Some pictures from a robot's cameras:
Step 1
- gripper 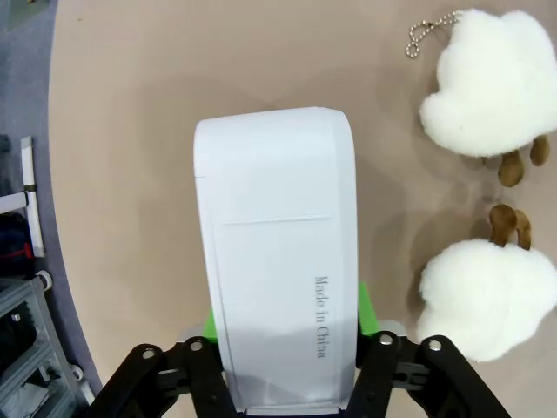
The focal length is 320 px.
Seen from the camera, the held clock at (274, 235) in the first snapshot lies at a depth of 9.2 cm.
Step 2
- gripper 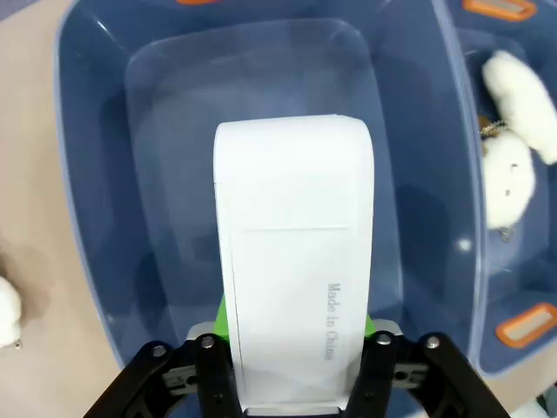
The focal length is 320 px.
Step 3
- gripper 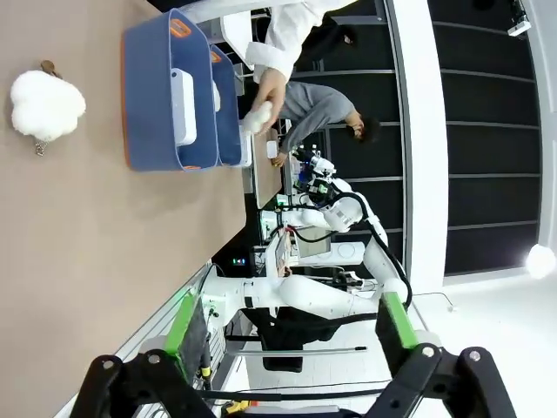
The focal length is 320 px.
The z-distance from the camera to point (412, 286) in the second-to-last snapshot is 21.9 cm.
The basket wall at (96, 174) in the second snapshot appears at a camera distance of 14.4 cm.
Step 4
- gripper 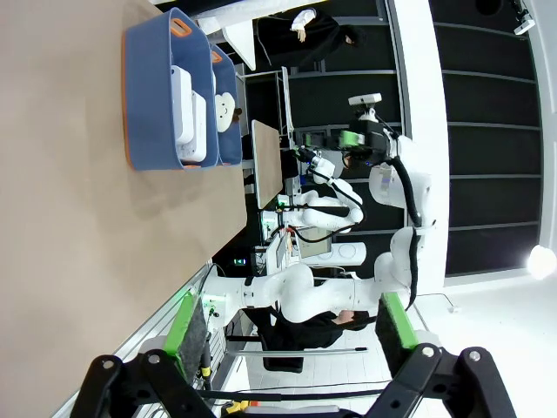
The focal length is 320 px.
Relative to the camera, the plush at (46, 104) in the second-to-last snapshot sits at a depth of 24.7 cm.
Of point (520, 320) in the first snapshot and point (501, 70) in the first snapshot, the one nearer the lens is point (501, 70) in the first snapshot.
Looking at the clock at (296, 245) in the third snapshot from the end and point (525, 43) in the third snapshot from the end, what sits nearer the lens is the clock at (296, 245) in the third snapshot from the end.
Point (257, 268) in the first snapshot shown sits 9.5 cm from the camera.
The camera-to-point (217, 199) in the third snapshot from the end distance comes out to 8.9 cm.
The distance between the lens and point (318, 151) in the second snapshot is 8.6 cm.
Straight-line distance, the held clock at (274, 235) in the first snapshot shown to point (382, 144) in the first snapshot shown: 9.3 cm.
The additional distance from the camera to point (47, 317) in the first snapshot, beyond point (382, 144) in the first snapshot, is 82.1 cm.
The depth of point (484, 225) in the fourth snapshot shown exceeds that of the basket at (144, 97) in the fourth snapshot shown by 368.0 cm.
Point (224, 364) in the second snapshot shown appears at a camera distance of 8.8 cm.
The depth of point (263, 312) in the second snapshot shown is 9.5 cm.
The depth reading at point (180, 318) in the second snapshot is 21.8 cm.
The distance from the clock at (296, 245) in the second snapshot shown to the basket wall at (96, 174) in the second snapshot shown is 11.7 cm.
